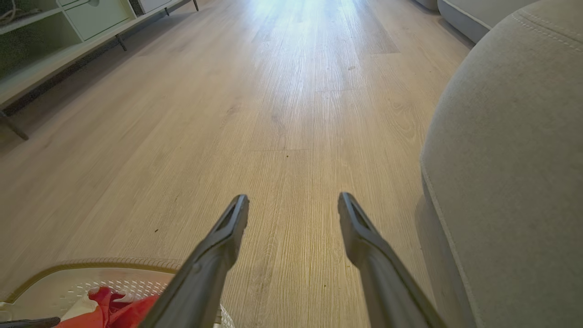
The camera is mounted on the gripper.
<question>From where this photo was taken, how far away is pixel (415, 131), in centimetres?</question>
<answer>61cm</answer>
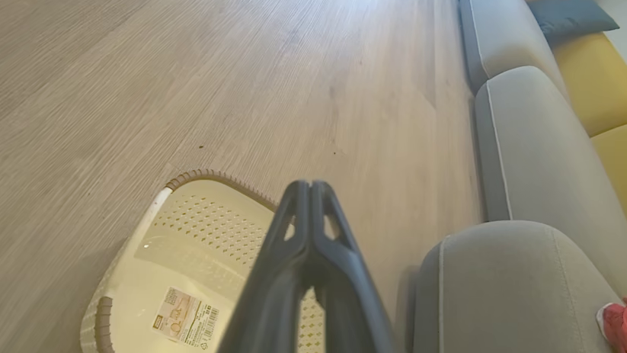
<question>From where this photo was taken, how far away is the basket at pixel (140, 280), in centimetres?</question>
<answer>48cm</answer>
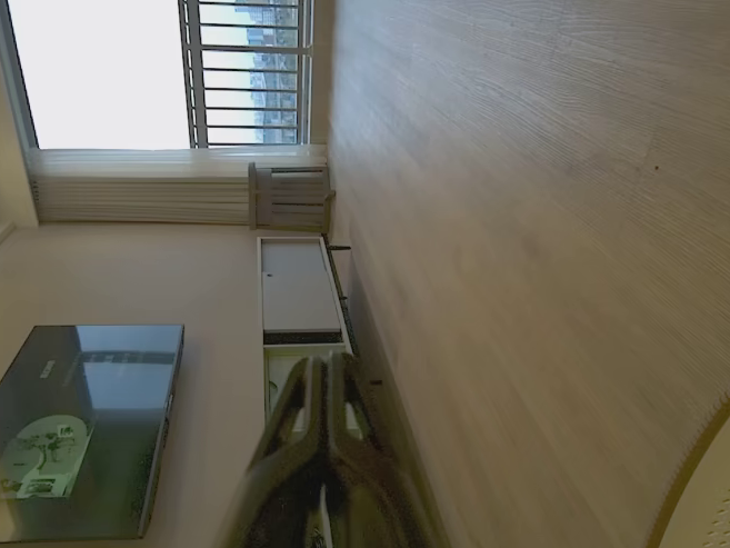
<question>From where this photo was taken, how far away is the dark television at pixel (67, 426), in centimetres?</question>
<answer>207cm</answer>
